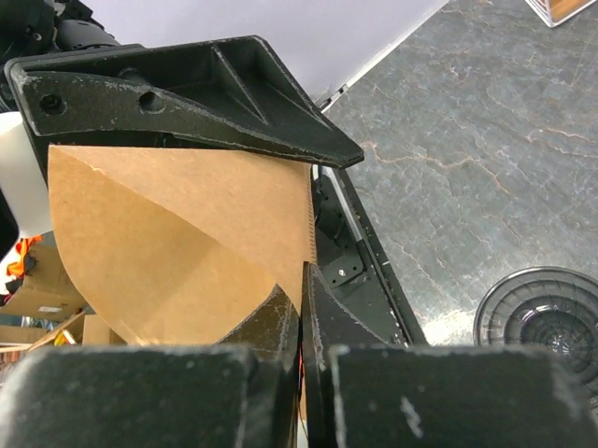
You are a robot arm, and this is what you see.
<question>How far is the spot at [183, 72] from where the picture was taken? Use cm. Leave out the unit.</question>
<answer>17.1</answer>
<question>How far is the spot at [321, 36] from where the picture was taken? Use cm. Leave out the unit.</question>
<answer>72.4</answer>
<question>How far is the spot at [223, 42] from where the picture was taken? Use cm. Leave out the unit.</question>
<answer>17.5</answer>
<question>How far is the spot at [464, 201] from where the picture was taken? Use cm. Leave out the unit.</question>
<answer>54.0</answer>
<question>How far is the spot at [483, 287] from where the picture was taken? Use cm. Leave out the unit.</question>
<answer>49.1</answer>
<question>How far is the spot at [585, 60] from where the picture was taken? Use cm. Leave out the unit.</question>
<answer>49.6</answer>
